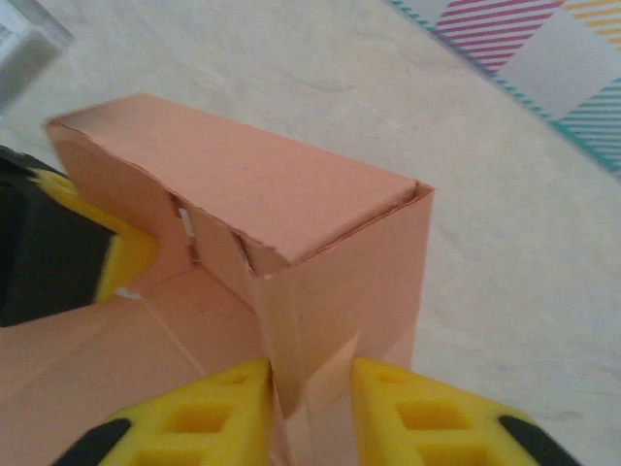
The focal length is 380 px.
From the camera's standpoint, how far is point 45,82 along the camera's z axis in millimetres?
310

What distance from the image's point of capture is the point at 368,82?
0.376 metres

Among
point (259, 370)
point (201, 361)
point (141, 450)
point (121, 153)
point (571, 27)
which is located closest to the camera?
point (141, 450)

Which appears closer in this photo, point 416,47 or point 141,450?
point 141,450

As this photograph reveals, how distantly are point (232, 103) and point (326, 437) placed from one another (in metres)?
0.299

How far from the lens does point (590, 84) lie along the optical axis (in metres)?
0.379

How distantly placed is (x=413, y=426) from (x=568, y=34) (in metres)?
0.431

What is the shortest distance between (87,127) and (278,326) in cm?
11.3

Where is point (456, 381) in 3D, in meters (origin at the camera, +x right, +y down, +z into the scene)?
(0.122, 0.118, 0.306)

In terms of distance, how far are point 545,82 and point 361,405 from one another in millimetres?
452

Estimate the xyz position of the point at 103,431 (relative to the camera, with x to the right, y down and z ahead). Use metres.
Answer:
(-0.032, 0.032, 0.061)

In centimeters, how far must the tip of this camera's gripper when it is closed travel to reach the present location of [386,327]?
2.5

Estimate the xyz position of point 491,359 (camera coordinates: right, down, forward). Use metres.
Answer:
(0.155, 0.105, 0.317)

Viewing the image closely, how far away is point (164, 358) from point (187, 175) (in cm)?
13.0

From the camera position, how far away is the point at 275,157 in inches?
4.20

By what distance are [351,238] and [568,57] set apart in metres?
0.424

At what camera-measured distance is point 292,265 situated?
0.231ft

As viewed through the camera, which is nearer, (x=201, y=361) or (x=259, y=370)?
(x=259, y=370)

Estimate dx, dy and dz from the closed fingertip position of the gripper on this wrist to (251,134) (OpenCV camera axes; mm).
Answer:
(-19, -67, 29)

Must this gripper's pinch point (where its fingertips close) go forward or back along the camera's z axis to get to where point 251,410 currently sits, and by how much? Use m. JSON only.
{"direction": "back", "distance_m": 0.026}

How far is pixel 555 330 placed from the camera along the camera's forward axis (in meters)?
0.338

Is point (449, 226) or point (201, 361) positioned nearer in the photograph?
point (201, 361)

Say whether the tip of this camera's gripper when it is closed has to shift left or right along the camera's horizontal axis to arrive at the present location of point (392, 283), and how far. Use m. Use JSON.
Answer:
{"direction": "right", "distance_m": 0.020}

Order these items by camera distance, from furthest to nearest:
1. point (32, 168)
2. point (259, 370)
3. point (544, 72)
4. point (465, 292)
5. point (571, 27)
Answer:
point (544, 72)
point (571, 27)
point (465, 292)
point (32, 168)
point (259, 370)

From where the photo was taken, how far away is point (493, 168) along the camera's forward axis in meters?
0.377

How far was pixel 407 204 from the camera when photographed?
87 millimetres

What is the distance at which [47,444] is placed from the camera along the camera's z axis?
179 millimetres
